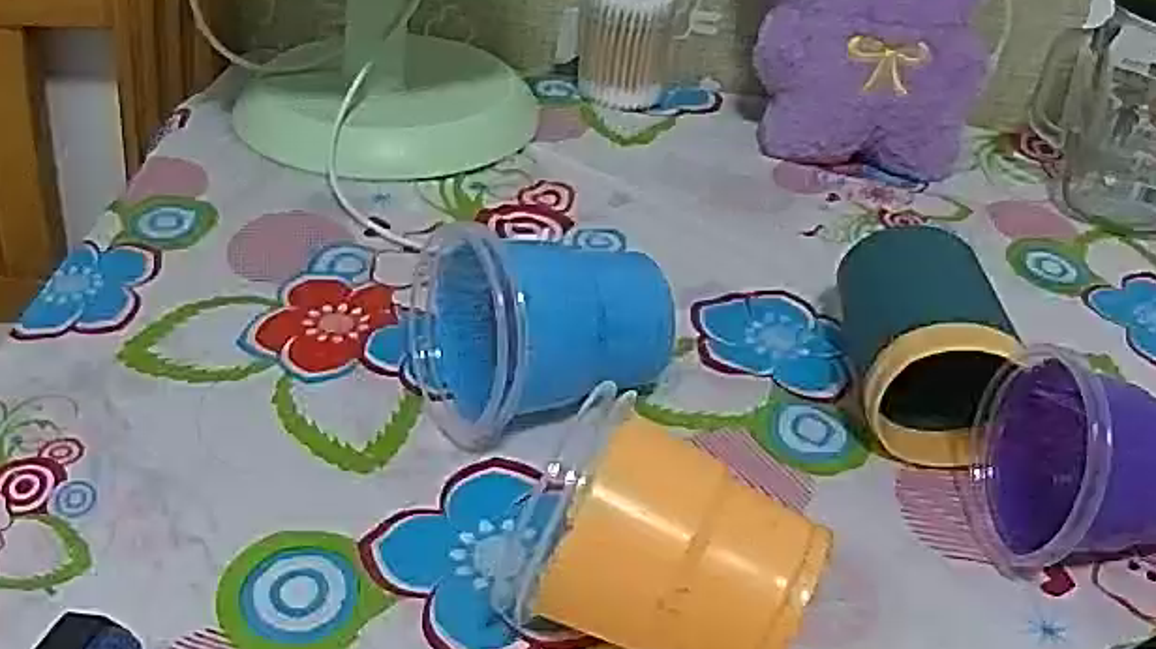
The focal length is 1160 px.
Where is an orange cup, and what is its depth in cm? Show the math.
Position in the image: (676, 554)
Edges: (569, 509), (804, 618)
Span in pixels = sqrt((804 - 569)^2 + (618 - 509)^2) = 259 px
True span ≈ 7.1 cm
Depth = focal length * true span / span in pixels = 1160 * 7.1 / 259 = 31.8 cm
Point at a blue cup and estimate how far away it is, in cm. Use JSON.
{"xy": [554, 329], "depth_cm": 39.6}
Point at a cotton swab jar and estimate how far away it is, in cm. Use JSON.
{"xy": [629, 38], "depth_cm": 67.8}
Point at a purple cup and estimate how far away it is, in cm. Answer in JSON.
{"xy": [1108, 460], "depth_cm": 35.6}
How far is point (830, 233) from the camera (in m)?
0.589
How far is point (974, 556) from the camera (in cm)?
39.2
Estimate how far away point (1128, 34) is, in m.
0.588
